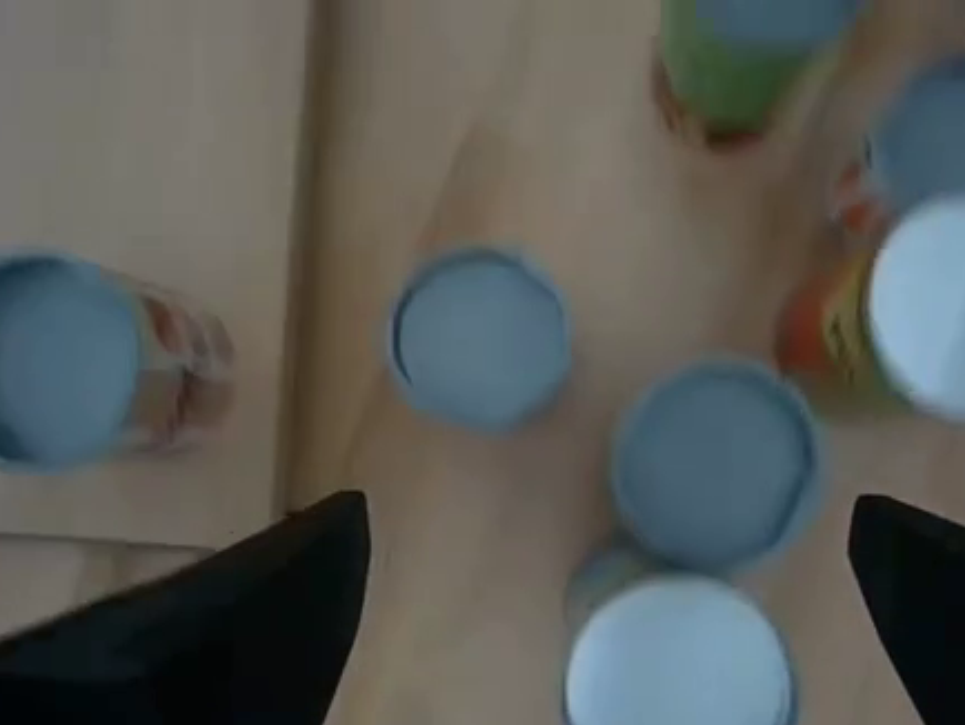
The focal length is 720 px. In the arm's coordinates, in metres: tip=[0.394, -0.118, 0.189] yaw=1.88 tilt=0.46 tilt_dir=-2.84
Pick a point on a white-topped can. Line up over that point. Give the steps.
White-topped can: pixel (681, 683)
Going straight down, the gripper lands at: (583, 503)
Offset right in the image: about 0.026 m
Offset up in the image: about -0.050 m
Image right, in the arm's axes = (cos(yaw), sin(yaw)) = (cos(1.88), sin(1.88)) = (-0.304, 0.953)
Image up, in the arm's axes = (-sin(yaw), cos(yaw)) = (-0.953, -0.304)
Move = offset right * image right + offset up * image up = 0.026 * (-0.304, 0.953) + (-0.050) * (-0.953, -0.304) = (0.040, 0.040) m
Goal = tip + move = (0.394, -0.118) + (0.040, 0.040) = (0.434, -0.078) m
Distance to move = sqrt(0.040^2 + 0.040^2) = 0.057 m
Lined up before moving (within 0.02 m)? 0.057 >= 0.02, so no
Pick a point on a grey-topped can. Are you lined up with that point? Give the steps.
Grey-topped can: pixel (717, 463)
Going straight down, the gripper lands at: (583, 503)
Offset right in the image: about 0.040 m
Offset up in the image: about 0.014 m
Image right, in the arm's axes = (cos(yaw), sin(yaw)) = (cos(1.88), sin(1.88)) = (-0.304, 0.953)
Image up, in the arm's axes = (-sin(yaw), cos(yaw)) = (-0.953, -0.304)
Move = offset right * image right + offset up * image up = 0.040 * (-0.304, 0.953) + 0.014 * (-0.953, -0.304) = (-0.026, 0.034) m
Goal = tip + move = (0.394, -0.118) + (-0.026, 0.034) = (0.368, -0.084) m
Distance to move = sqrt((-0.026)^2 + 0.034^2) = 0.043 m
Lined up (within 0.02 m)? 0.043 >= 0.02, so no
